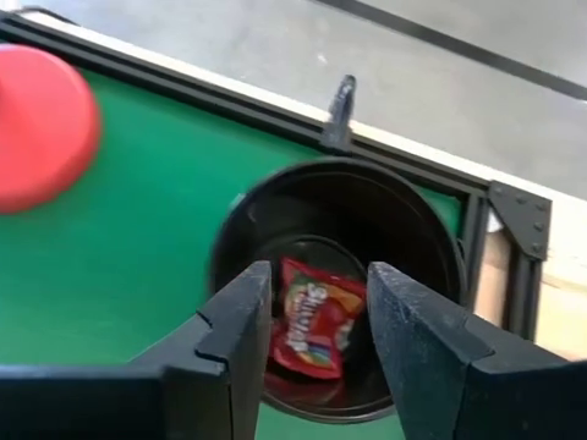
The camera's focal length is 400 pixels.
Question: Robot gripper question: is the red candy packet at 312,324 within 10 cm of the fingertips in a straight line?
1: No
2: Yes
Answer: 1

Question: Where the black cup at 330,208 currently is, that's where the red candy packet at 312,324 should go; what's the move in the camera's left/right, up/down and forward/back directions?
1: 1.4 cm right; 8.7 cm down; 0.3 cm forward
2: 1.4 cm right; 8.7 cm up; 0.3 cm forward
Answer: 2

